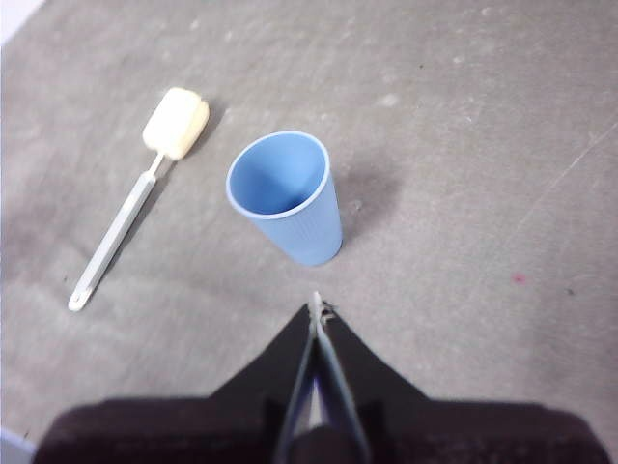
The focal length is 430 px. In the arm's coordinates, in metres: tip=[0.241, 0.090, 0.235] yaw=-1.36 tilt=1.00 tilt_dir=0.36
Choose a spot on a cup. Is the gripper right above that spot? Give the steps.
Cup: pixel (287, 194)
Spot straight below the gripper: (385, 445)
Offset right in the image ≈ -0.064 m
Offset up in the image ≈ 0.194 m
Image right, in the arm's axes = (cos(yaw), sin(yaw)) = (cos(-1.36), sin(-1.36)) = (0.209, -0.978)
Image up, in the arm's axes = (-sin(yaw), cos(yaw)) = (0.978, 0.209)
Move = offset right × image right + offset up × image up = -0.064 × (0.209, -0.978) + 0.194 × (0.978, 0.209) = (0.176, 0.103) m
Target = tip + move = (0.241, 0.090) + (0.176, 0.103) = (0.417, 0.193) m
Distance to move = √(0.176² + 0.103²) = 0.204 m
Lined up (within 0.02 m)? 0.204 ≥ 0.02, so no
